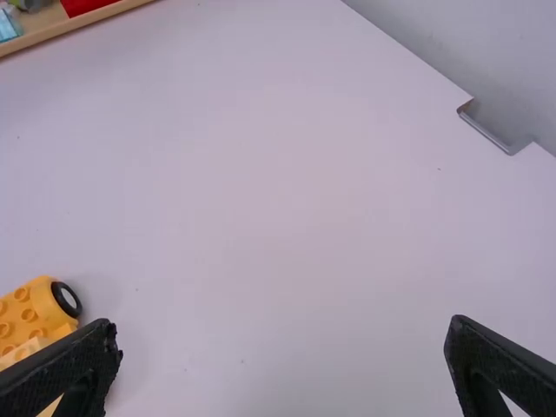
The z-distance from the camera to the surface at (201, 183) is 283 millimetres.
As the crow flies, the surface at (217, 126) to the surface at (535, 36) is 280 millimetres.
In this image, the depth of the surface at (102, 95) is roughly 334 millimetres.
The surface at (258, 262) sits 250 millimetres from the camera.
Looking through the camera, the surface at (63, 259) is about 253 millimetres away.
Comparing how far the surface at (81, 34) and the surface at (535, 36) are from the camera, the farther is the surface at (81, 34).
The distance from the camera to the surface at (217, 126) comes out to 313 millimetres.
